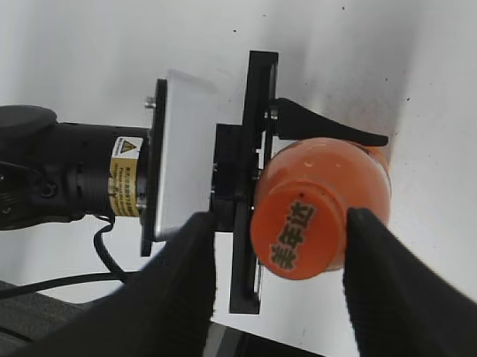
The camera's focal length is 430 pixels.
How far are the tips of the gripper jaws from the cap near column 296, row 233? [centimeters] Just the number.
1.5
